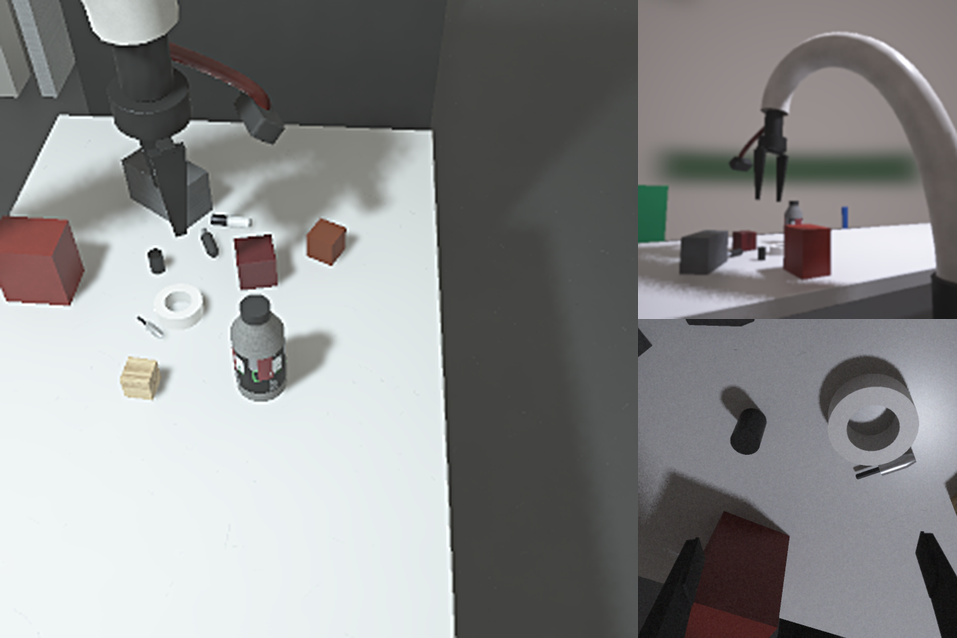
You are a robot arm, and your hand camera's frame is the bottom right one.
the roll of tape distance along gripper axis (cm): 11.1
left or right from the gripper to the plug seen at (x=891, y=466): right
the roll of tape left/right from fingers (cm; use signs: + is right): +4.8
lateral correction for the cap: left
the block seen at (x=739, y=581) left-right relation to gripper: left
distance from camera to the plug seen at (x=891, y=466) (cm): 24.5
